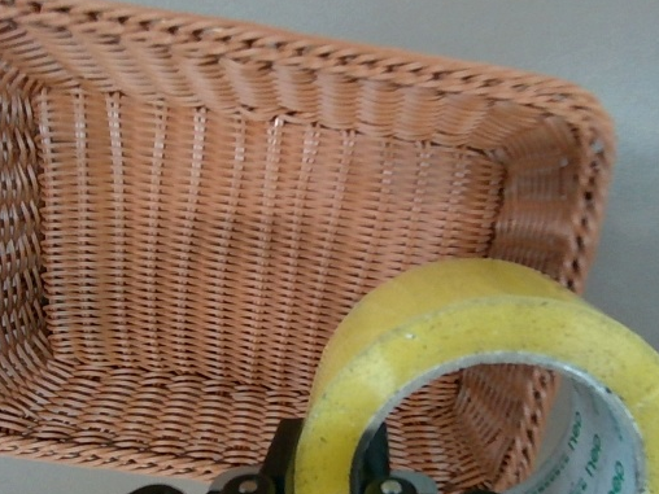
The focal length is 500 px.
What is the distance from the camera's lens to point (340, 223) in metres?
0.308

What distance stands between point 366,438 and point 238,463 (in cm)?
19.0

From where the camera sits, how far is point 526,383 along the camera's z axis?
0.880ft

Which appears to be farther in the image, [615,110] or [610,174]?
[615,110]

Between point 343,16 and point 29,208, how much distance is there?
21.7 centimetres

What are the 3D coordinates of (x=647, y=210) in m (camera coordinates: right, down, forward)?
(0.198, -0.023, 0.299)

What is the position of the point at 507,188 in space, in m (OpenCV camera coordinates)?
(0.105, -0.034, 0.292)

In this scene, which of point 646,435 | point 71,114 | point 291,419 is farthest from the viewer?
point 71,114

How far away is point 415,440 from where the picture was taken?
31.4 cm

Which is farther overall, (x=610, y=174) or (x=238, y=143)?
(x=238, y=143)

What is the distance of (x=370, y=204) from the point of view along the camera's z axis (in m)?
0.304

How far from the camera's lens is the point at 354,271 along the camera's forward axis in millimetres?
313

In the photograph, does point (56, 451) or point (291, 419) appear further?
point (56, 451)

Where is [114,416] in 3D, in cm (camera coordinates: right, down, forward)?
(-13.1, 10.4, 31.0)

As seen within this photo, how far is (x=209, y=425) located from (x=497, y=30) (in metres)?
0.289

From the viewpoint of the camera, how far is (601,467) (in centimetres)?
14.1

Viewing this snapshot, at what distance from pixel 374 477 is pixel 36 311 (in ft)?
0.934

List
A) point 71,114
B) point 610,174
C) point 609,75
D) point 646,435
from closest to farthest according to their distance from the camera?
point 646,435, point 610,174, point 609,75, point 71,114

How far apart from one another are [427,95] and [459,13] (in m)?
0.070

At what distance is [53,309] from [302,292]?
0.529 ft

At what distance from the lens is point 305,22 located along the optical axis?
0.948 ft

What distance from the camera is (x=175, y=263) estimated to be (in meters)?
0.321

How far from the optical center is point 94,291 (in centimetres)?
32.8
